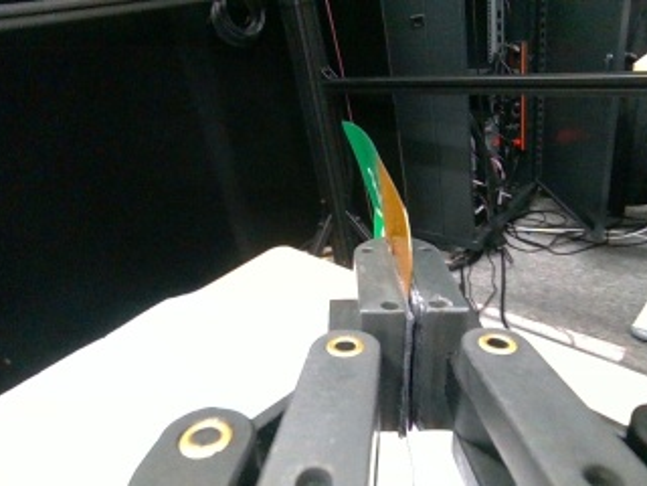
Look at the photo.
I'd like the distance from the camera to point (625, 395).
Approximately 32.2 centimeters.
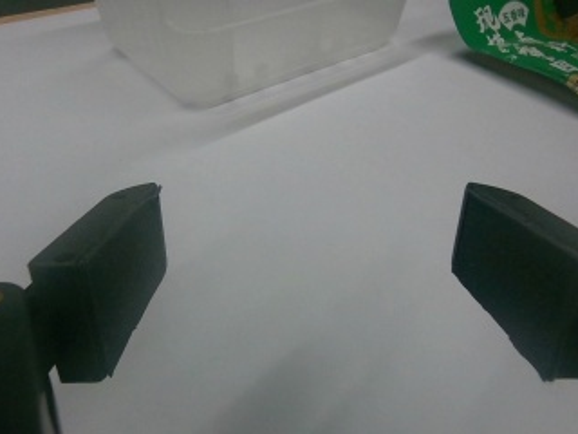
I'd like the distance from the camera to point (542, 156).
Approximately 25.5 centimeters.
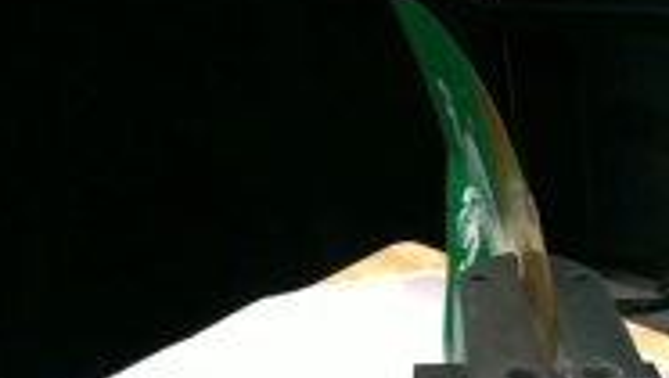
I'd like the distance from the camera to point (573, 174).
Approximately 183.5 centimeters.
